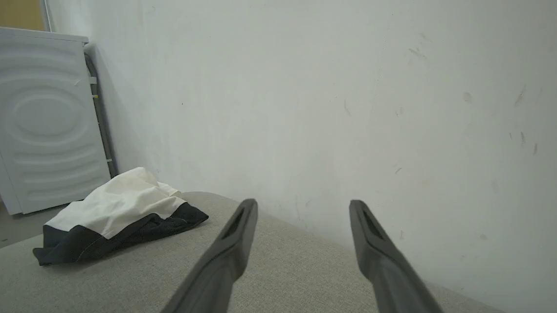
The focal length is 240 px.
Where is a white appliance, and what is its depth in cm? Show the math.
Position in the image: (41, 122)
Endpoints: (53, 33), (53, 207)
Apparent size = 207 - 33 = 174 px
Actual size: about 88.6 cm
Distance from the camera = focal length * actual size / apparent size = 240 * 88.6 / 174 = 122.2 cm
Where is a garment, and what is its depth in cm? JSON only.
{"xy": [119, 214], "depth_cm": 34.3}
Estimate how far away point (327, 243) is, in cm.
42.6
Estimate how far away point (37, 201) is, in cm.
119.7
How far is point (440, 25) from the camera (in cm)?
34.8
